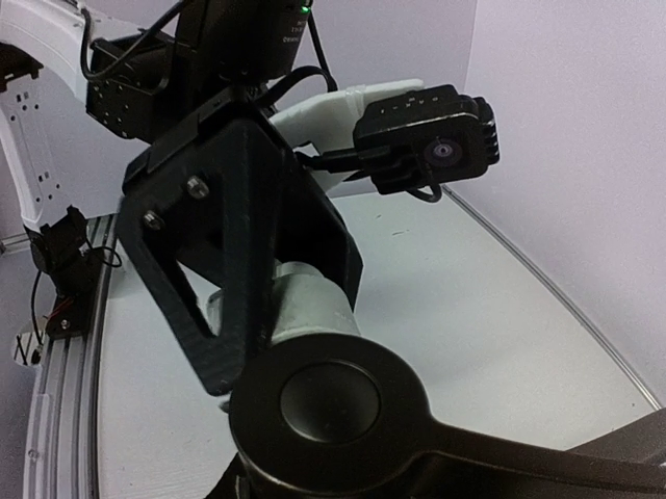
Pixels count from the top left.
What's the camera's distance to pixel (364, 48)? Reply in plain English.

Pixel (364, 48) lies at roughly 59.9 centimetres from the camera.

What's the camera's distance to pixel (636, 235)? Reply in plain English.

Pixel (636, 235) lies at roughly 40.0 centimetres from the camera.

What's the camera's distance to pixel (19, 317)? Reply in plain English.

Pixel (19, 317) lies at roughly 42.6 centimetres from the camera.

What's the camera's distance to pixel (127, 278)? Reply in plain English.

Pixel (127, 278) lies at roughly 53.0 centimetres from the camera.

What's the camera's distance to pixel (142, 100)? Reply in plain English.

Pixel (142, 100) lies at roughly 18.0 centimetres from the camera.

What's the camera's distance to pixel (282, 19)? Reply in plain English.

Pixel (282, 19) lies at roughly 15.1 centimetres from the camera.

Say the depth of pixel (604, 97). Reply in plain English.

Measured from the camera, pixel (604, 97) is 40.2 centimetres away.

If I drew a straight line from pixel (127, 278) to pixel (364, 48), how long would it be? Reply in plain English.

The estimated distance from pixel (364, 48) to pixel (127, 278) is 58.8 centimetres.

